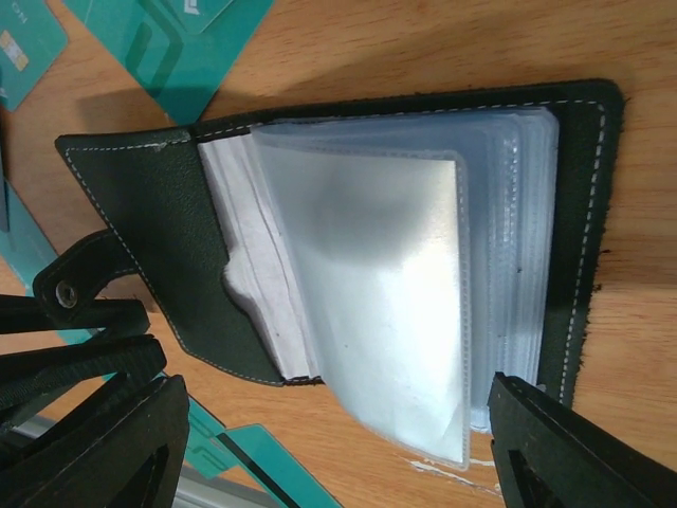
To get the card holder at (144, 179) onto the teal card at (34, 37), is the required image direction down or up? Up
Compared with the card holder at (144, 179), is the teal card at (34, 37) further right or left in the photo? Left
gripper goes 100 mm forward, fingertips past the card holder at (144, 179)? Write 1 for yes and 0 for no. 1
